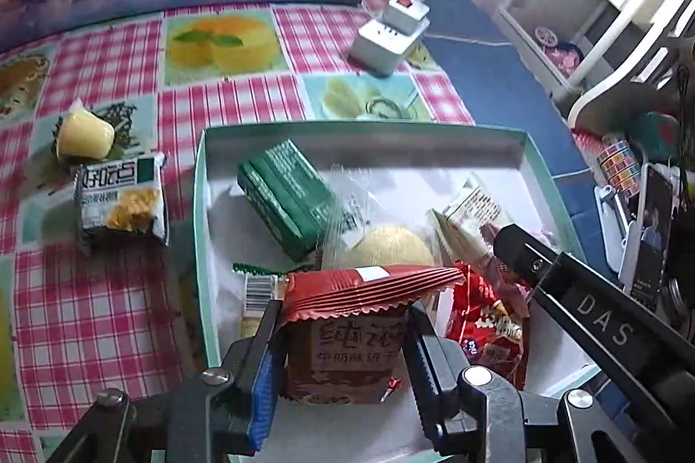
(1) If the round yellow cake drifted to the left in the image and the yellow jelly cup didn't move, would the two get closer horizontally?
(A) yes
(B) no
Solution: (A)
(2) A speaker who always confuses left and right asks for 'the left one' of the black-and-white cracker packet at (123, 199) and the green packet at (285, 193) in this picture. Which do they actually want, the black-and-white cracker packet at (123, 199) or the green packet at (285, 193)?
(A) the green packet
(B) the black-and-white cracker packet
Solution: (A)
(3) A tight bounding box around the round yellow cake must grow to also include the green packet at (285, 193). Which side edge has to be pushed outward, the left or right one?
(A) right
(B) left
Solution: (B)
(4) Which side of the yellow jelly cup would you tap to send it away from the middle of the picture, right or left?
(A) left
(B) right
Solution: (B)
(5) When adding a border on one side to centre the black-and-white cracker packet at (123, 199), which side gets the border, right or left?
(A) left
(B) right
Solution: (A)
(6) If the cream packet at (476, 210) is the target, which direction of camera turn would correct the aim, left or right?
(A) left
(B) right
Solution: (B)
